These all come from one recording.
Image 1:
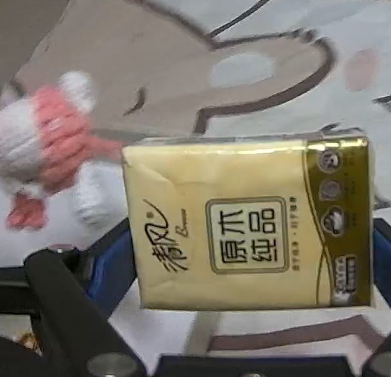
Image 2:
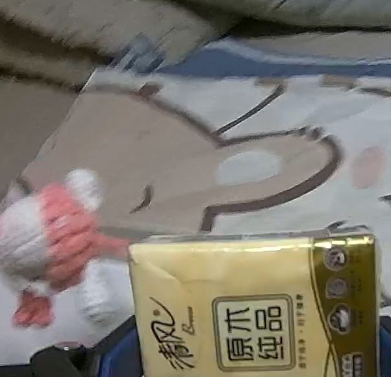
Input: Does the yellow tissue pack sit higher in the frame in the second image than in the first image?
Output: no
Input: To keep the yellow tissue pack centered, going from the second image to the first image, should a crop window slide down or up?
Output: up
